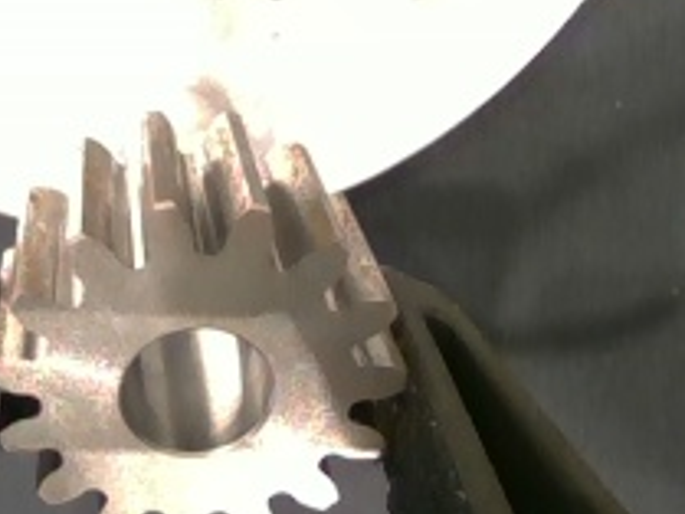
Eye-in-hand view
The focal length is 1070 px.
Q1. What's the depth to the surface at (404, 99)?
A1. The depth is 0.162m.

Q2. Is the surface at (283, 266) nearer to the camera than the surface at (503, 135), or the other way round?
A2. The surface at (283, 266) sits closer.

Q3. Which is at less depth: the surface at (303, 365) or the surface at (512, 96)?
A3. The surface at (303, 365), it seems.

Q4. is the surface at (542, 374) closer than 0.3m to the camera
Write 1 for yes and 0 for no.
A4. 1

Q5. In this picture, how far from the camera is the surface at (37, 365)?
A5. 0.101m from the camera.

